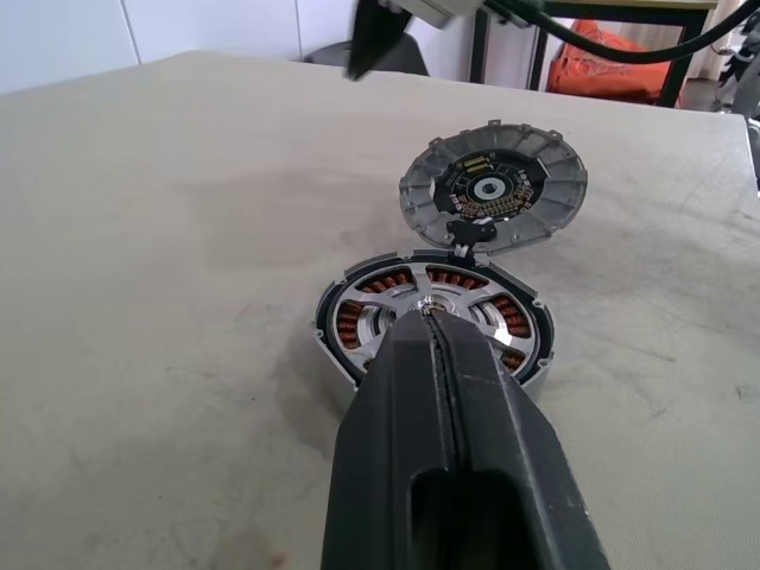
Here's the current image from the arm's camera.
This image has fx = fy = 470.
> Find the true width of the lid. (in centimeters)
9.1
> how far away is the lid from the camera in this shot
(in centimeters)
24.0
